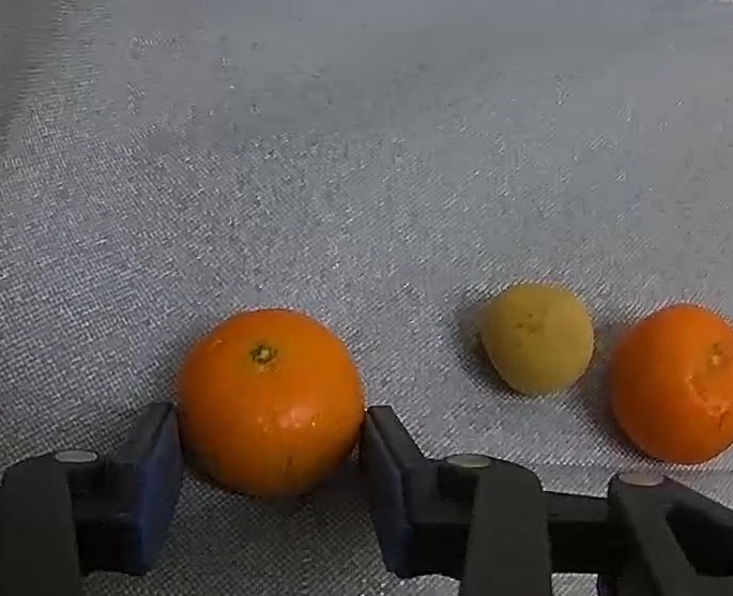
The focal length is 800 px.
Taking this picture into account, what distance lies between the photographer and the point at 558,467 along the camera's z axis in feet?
0.60

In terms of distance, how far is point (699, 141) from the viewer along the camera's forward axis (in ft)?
0.83

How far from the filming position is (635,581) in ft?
0.27

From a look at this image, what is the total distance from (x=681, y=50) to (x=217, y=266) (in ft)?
0.65

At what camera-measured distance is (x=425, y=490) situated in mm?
107

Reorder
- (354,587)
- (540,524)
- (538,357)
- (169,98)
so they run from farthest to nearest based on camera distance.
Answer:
(169,98) > (538,357) > (354,587) > (540,524)

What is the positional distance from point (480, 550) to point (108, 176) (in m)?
0.14

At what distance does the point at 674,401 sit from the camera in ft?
0.57

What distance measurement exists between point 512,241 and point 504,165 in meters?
0.03

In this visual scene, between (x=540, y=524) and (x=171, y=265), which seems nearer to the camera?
(x=540, y=524)

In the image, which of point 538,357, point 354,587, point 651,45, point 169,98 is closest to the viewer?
point 354,587

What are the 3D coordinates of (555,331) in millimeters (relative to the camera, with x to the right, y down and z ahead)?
(44, 8, 182)

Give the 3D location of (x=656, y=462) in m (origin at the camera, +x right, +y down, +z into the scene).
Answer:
(0.073, 0.042, 0.188)

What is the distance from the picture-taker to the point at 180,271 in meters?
0.18

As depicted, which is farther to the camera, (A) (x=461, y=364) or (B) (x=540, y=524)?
(A) (x=461, y=364)

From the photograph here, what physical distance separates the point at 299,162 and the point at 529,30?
0.361ft

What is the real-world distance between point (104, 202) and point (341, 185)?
6.4cm

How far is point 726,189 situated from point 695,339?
0.09 meters

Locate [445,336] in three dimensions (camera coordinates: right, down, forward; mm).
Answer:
(20, 10, 197)

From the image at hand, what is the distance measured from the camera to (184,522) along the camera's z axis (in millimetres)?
159

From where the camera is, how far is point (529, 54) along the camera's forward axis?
26.0 cm

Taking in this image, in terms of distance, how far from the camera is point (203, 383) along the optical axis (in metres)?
0.14

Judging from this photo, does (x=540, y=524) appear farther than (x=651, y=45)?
No
